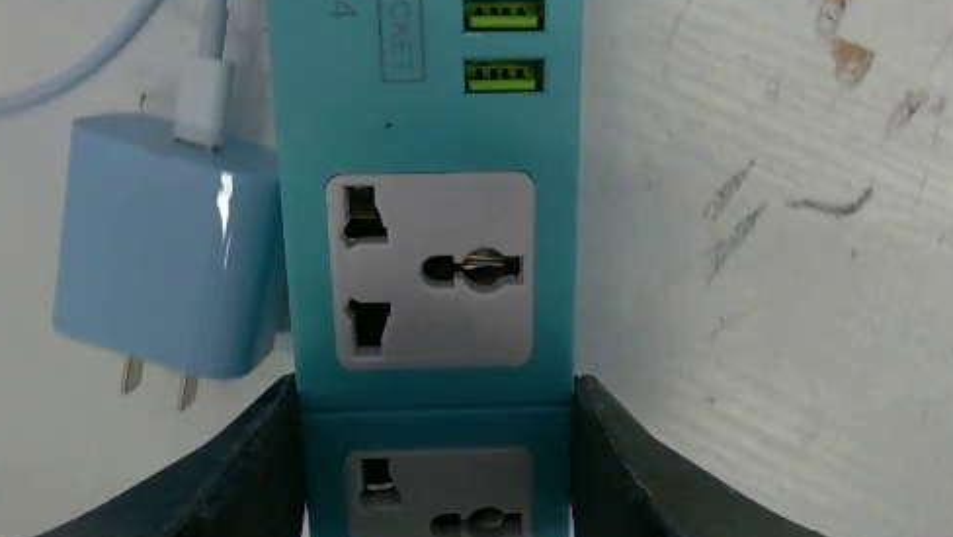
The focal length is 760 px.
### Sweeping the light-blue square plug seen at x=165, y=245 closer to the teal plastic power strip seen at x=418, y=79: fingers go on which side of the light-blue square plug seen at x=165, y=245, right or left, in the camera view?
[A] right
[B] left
[B] left

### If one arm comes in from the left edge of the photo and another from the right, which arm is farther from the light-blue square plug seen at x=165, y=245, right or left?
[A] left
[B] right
[B] right

